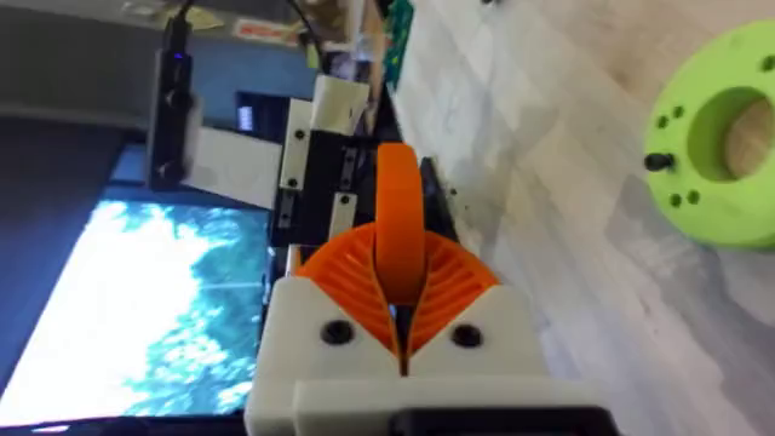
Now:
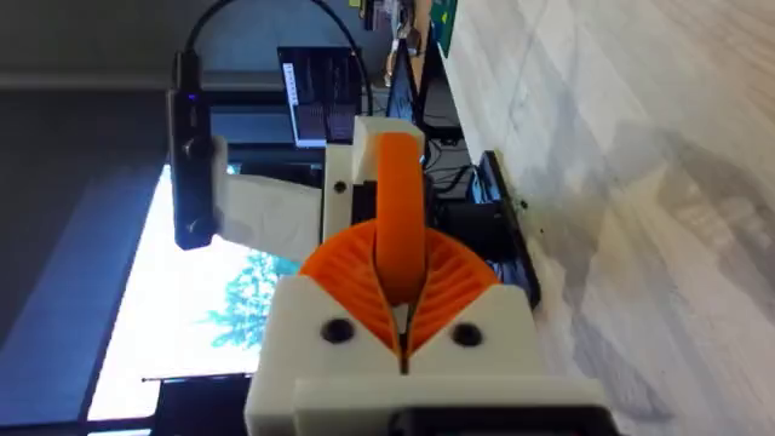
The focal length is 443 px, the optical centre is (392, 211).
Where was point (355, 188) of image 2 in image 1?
[312, 132]
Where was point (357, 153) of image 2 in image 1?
[316, 102]
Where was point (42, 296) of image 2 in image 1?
out of view
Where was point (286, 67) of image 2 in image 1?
[244, 110]
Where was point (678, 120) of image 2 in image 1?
[557, 91]
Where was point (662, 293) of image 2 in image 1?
[548, 222]
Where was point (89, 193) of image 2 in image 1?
[9, 222]
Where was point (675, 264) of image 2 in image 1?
[555, 196]
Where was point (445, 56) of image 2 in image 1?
[394, 92]
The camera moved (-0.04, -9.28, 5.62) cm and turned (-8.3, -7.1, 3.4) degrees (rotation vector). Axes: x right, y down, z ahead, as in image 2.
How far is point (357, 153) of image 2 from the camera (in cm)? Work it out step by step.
Same point in image 1: (316, 102)
Lens distortion: small
Without the rotation = (316, 102) rotated by (8.3, 7.1, -3.4) degrees = (361, 36)
Shift in y = 36 − 153 = -117 px
Pixels from centre = 36 − 211 = -175 px
Depth = (focal length × move down − pixels from centre × move ahead) / shift = (443 × (-9.28) − (-175) × 5.62) / (-117) = (-4111.04 − (-983.5)) / (-117) = -3127.54 / (-117) = 26.7 cm
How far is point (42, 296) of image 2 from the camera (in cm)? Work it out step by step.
Same point in image 1: out of view, so can't triangulate
Depth ≈ 241.9 cm
